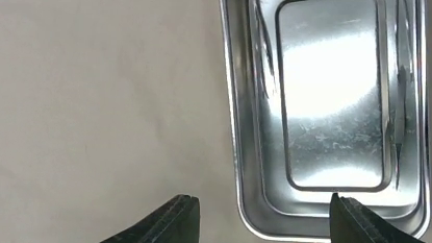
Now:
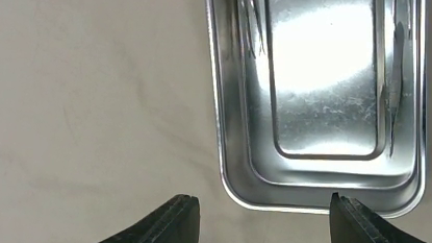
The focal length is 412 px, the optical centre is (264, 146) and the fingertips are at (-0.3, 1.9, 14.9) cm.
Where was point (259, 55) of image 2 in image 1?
[272, 96]
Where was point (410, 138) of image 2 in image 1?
[414, 171]
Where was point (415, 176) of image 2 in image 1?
[421, 206]
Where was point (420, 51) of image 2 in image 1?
[421, 91]
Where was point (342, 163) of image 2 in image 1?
[352, 194]
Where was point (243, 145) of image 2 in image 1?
[257, 179]
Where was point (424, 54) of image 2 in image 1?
[425, 94]
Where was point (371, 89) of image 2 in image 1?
[377, 126]
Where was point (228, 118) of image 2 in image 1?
[244, 153]
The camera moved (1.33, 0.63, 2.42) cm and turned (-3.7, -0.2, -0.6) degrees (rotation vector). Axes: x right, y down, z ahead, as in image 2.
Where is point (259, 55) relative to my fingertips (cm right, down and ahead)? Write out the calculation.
Match in image 1: (272, 96)
Lens distortion: small
Without the rotation = (272, 96) rotated by (3.7, 0.2, 0.6) degrees = (274, 69)
Parallax in x = 274 − 259 = 15 px
Pixels from centre = 274 − 264 = 10 px
Depth = (focal length × move right − pixels from centre × move ahead) / parallax = (412 × 1.33 − 10 × 2.42) / 15 = (547.96 − 24.2) / 15 = 523.76 / 15 = 34.9 cm
Right of the camera = (x − centre x) × depth / focal length = (259 − 264) × 34.9 / 412 = -0.4 cm
Down from the camera = (y − centre y) × depth / focal length = (55 − 146) × 34.9 / 412 = -7.7 cm
From the fingertips = (right, down, depth) − fingertips = (-0.4, -7.7, 34.9) − (-0.3, 1.9, 14.9) = (-0.1, -9.6, 20.0) cm
Is that point where the fingertips would close? no
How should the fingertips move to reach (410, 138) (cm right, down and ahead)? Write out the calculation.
Match in image 1: (414, 171)
Lens distortion: small
Without the rotation = (414, 171) rotated by (3.7, 0.2, 0.6) degrees = (415, 146)
Parallax in y = 146 − 138 = 8 px, too small to triangulate
Estimated depth ≈ 31.8 cm
Right of the camera ≈ 11.4 cm
Down from the camera ≈ -0.7 cm
From the fingertips = (right, down, depth) − fingertips = (11.4, -0.7, 31.8) − (-0.3, 1.9, 14.9) = (11.7, -2.6, 16.9) cm
Is that point where the fingertips would close? no
